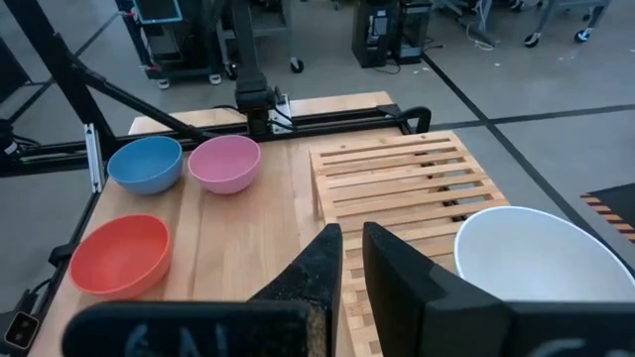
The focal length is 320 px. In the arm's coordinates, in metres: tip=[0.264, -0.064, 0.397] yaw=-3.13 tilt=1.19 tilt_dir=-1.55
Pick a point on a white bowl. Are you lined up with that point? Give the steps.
White bowl: pixel (541, 260)
Spot straight below the gripper: below the image
Gap right in the image ≈ 0.220 m
Gap up in the image ≈ 0.124 m
Image right, in the arm's axes = (cos(yaw), sin(yaw)) = (cos(-3.13), sin(-3.13)) = (-1.000, -0.012)
Image up, in the arm's axes = (-sin(yaw), cos(yaw)) = (0.012, -1.000)
Move = gap right × image right + gap up × image up = 0.220 × (-1.000, -0.012) + 0.124 × (0.012, -1.000) = (-0.219, -0.127) m
Goal = tip + move = (0.264, -0.064) + (-0.219, -0.127) = (0.045, -0.191) m
Length of the move = √((-0.219)² + (-0.127)²) = 0.253 m
Lined up (within 0.02 m)? 0.253 ≥ 0.02, so no
